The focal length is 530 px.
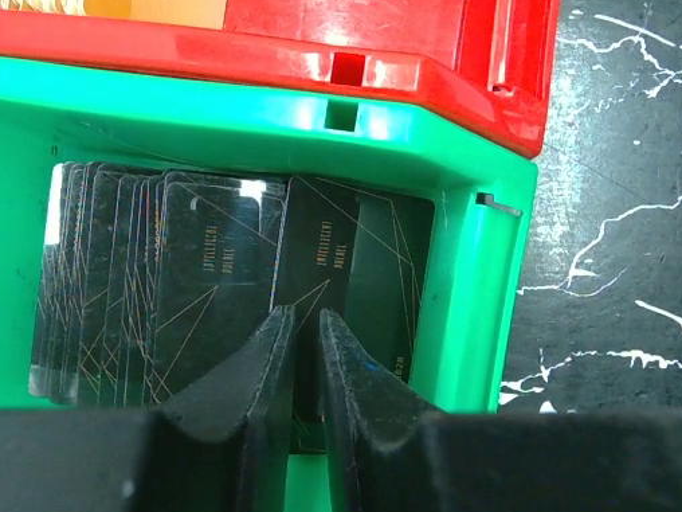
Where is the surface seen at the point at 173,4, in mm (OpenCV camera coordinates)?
(-56, -84, 173)

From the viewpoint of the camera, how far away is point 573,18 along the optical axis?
0.19m

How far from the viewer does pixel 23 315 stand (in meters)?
0.18

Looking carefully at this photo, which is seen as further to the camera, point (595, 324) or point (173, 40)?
point (595, 324)

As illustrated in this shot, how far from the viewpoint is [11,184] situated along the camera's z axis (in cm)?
16.9

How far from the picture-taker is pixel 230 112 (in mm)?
118

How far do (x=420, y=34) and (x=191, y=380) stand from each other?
14.5 cm

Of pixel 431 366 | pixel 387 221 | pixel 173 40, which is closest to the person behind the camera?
pixel 173 40

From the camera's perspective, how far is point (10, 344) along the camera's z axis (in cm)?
17.9

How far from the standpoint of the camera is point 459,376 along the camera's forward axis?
0.15 metres

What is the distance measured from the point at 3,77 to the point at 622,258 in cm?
19.7

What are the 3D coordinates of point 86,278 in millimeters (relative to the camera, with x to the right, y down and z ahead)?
(-89, 8, 180)

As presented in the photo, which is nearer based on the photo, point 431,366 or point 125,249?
point 431,366

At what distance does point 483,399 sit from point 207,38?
0.12 metres

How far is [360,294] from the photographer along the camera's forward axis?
0.18 metres

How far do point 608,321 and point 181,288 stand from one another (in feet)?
0.49

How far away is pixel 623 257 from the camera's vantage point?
189 mm

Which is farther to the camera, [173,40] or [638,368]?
[638,368]

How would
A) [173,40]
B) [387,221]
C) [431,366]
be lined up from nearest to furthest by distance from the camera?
[173,40], [431,366], [387,221]

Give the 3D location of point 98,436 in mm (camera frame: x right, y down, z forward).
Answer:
(-15, 11, 32)

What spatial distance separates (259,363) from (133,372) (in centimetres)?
10.0

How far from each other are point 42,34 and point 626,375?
0.681 ft

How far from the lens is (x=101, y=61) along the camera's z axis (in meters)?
0.12
